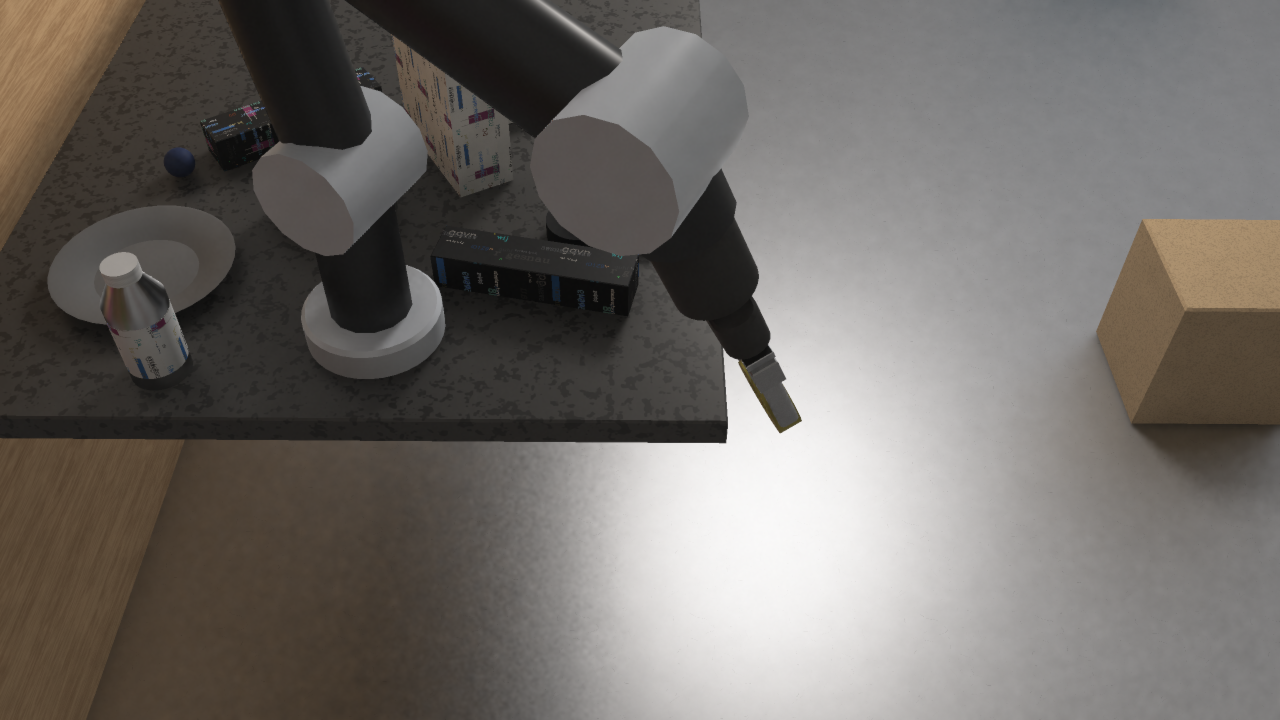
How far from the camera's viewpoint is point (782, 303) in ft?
7.277

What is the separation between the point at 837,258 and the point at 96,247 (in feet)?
4.898

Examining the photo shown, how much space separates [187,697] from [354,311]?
911 mm

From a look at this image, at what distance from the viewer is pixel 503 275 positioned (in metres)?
1.091

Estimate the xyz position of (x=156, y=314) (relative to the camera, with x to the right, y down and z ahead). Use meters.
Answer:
(-0.405, -0.038, 0.975)

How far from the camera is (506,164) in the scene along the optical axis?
121.8 cm

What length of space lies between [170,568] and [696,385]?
1124 millimetres

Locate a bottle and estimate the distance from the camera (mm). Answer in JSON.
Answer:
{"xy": [143, 324], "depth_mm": 971}

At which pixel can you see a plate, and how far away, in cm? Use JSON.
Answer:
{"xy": [161, 251], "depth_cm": 114.6}

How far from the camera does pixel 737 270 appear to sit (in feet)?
2.493

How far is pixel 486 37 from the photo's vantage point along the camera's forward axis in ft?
2.254

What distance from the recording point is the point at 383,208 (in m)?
0.935

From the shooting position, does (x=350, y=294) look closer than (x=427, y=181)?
Yes

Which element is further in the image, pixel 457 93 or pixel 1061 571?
pixel 1061 571

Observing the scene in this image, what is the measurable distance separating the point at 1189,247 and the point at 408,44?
159.0 centimetres

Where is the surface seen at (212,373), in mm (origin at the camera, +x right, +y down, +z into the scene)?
(-381, 12, 1039)

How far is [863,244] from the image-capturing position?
234.0 centimetres

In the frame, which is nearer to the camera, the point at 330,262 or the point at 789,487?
the point at 330,262

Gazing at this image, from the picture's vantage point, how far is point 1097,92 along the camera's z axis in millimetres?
2725
